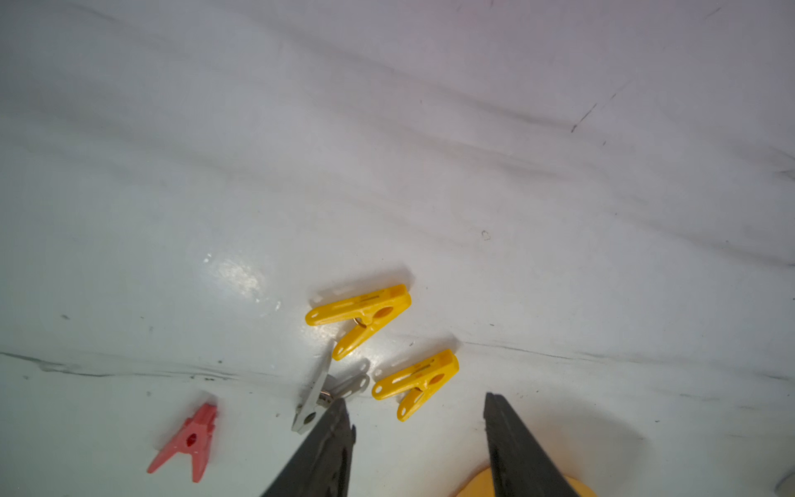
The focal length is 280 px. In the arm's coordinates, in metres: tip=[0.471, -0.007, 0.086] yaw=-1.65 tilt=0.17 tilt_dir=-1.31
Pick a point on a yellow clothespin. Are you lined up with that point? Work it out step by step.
Yellow clothespin: at (377, 307)
Going straight down, the gripper lands at: (388, 298)
Gap right in the image ≈ -0.007 m
Gap up in the image ≈ -0.006 m
Image right, in the arm's axes = (cos(yaw), sin(yaw)) = (cos(-1.65), sin(-1.65)) = (-0.079, -0.997)
Image up, in the arm's axes = (-sin(yaw), cos(yaw)) = (0.997, -0.079)
Move = gap right × image right + gap up × image up = -0.007 × (-0.079, -0.997) + (-0.006) × (0.997, -0.079) = (-0.005, 0.007) m
New position = tip + move = (0.471, -0.007) + (-0.005, 0.007) = (0.466, 0.000) m
Distance to move = √((-0.005)² + 0.007²) = 0.009 m
Lined up (within 0.02 m)? 0.009 < 0.02, so yes
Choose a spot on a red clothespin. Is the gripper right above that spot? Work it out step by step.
Red clothespin: at (191, 440)
Going straight down, the gripper lands at: (388, 298)
Gap right in the image ≈ -0.125 m
Gap up in the image ≈ -0.086 m
Image right, in the arm's axes = (cos(yaw), sin(yaw)) = (cos(-1.65), sin(-1.65)) = (-0.079, -0.997)
Image up, in the arm's axes = (-sin(yaw), cos(yaw)) = (0.997, -0.079)
Move = gap right × image right + gap up × image up = -0.125 × (-0.079, -0.997) + (-0.086) × (0.997, -0.079) = (-0.076, 0.131) m
New position = tip + move = (0.471, -0.007) + (-0.076, 0.131) = (0.395, 0.124) m
Distance to move = √((-0.076)² + 0.131²) = 0.151 m
Lined up (within 0.02 m)? 0.151 ≥ 0.02, so no
